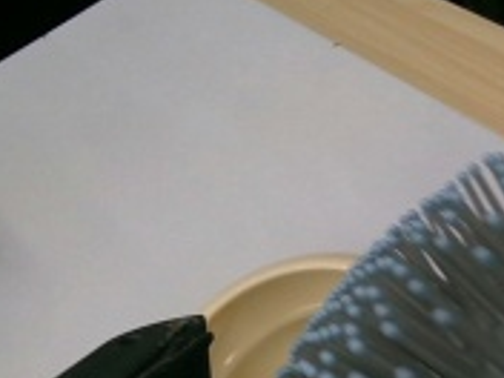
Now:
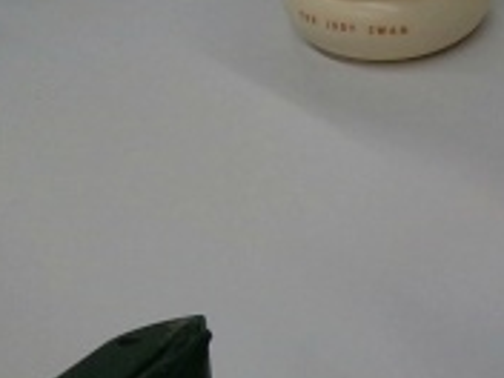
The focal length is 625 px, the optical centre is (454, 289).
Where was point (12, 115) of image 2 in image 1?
out of view
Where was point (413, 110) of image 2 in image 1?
out of view
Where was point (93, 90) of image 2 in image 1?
out of view
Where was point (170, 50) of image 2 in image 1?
out of view
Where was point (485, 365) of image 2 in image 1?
out of view
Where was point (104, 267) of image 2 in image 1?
out of view
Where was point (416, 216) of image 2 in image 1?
out of view
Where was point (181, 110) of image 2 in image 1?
out of view
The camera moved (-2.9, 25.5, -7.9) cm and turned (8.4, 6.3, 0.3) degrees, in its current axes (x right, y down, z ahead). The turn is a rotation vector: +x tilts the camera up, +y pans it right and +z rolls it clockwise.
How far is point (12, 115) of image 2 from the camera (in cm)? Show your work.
Match in image 1: out of view, so can't triangulate
Depth ≈ 27.8 cm
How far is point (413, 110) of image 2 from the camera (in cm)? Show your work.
Match in image 1: out of view, so can't triangulate
Depth ≈ 27.1 cm
